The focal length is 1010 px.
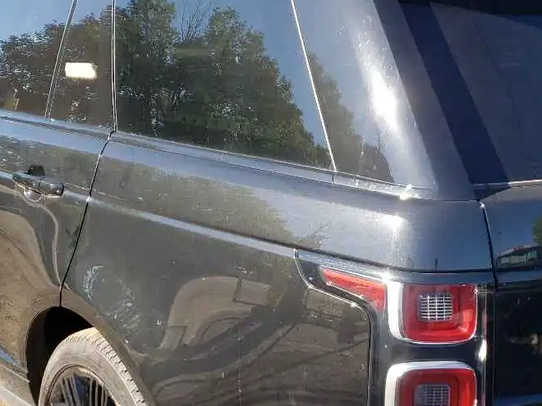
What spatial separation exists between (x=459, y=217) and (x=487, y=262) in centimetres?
11

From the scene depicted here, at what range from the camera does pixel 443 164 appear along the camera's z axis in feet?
6.92

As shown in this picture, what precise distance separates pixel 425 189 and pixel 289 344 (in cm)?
47

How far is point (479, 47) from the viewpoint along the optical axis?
2313 mm

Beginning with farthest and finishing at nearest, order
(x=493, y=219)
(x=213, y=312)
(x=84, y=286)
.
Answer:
(x=84, y=286), (x=213, y=312), (x=493, y=219)

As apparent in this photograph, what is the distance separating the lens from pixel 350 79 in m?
2.29

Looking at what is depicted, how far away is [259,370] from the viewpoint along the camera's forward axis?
2.31 m

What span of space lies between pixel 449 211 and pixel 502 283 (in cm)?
18

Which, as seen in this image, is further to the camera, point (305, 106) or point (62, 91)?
point (62, 91)

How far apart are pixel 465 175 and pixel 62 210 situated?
1339 millimetres

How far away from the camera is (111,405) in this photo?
9.47 ft

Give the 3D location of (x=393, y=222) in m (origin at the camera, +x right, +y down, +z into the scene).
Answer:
(0.25, 0.04, 2.07)

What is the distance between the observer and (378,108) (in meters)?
2.22

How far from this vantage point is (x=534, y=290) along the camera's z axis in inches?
80.6

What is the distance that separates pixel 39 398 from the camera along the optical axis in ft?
10.6

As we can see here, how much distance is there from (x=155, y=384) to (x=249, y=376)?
0.36 m

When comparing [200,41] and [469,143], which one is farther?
[200,41]

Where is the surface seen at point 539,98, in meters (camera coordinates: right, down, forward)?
(0.62, -0.24, 2.31)

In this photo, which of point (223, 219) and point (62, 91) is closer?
point (223, 219)

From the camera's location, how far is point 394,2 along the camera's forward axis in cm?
230

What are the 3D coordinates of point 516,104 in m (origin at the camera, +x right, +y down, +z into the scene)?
(0.55, -0.22, 2.28)

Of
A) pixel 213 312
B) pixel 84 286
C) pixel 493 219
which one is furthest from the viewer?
pixel 84 286

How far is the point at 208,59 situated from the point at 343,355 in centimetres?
95
